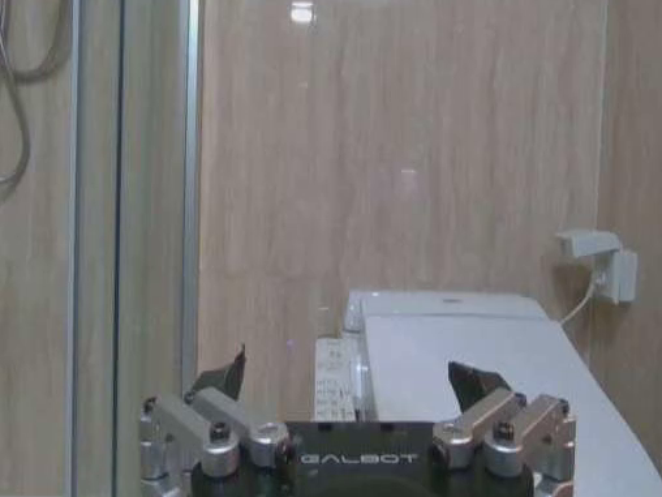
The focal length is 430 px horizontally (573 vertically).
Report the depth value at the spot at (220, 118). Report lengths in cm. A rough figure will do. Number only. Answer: 106
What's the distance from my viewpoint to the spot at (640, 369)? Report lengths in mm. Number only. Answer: 1059
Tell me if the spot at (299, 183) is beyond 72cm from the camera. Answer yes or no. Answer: yes
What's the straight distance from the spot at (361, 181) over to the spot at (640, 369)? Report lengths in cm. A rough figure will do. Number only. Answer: 79
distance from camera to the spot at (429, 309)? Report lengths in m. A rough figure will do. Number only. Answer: 0.80
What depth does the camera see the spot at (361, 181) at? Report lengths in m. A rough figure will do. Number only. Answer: 1.08
